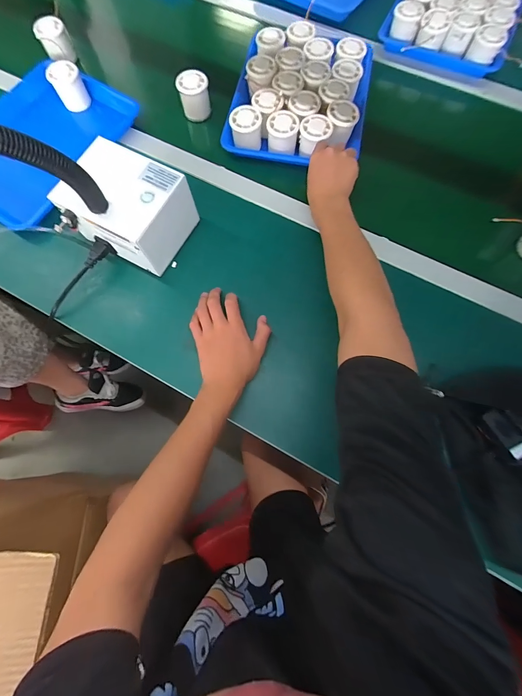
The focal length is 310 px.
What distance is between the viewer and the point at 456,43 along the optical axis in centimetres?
63.2

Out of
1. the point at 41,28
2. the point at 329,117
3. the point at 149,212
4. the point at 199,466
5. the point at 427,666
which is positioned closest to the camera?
the point at 427,666

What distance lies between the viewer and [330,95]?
0.567m

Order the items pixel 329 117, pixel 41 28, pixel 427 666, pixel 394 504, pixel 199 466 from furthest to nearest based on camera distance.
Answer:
pixel 41 28
pixel 329 117
pixel 199 466
pixel 394 504
pixel 427 666

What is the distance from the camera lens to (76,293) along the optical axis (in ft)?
1.685

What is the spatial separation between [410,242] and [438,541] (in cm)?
90.5

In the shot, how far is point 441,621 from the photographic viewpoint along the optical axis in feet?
0.522

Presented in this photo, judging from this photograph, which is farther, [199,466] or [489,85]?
[489,85]

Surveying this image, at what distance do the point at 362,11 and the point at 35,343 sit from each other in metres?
1.111

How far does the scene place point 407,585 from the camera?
0.170 metres

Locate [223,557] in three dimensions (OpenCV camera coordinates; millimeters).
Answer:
(-78, 439, 652)

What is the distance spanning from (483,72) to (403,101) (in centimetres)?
15.9

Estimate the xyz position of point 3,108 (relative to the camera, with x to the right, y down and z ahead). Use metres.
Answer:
(-0.514, -0.479, 0.623)

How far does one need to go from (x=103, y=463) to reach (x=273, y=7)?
1.458 meters

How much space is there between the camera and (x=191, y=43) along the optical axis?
2087mm

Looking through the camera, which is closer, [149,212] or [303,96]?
[149,212]

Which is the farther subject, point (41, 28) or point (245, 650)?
point (41, 28)

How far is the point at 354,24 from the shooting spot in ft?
2.382

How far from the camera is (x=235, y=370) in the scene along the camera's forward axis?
44.0 centimetres

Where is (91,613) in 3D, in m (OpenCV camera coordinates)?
(-0.134, 0.211, 0.247)

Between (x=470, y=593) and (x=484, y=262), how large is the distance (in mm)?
724

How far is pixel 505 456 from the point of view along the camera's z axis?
15.81 inches

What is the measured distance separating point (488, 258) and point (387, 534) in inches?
28.29
